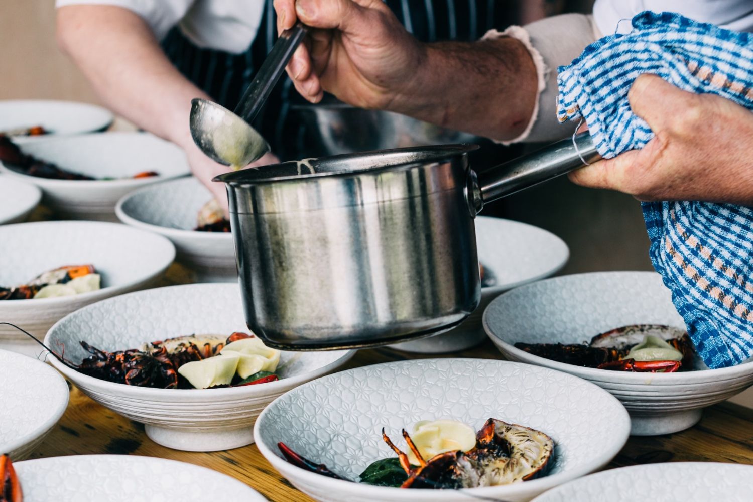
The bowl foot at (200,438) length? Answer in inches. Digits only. 3.2
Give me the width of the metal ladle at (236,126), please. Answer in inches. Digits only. 2.4
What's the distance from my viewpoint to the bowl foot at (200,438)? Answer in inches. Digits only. 34.3
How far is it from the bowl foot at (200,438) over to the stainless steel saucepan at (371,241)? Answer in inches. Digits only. 9.6
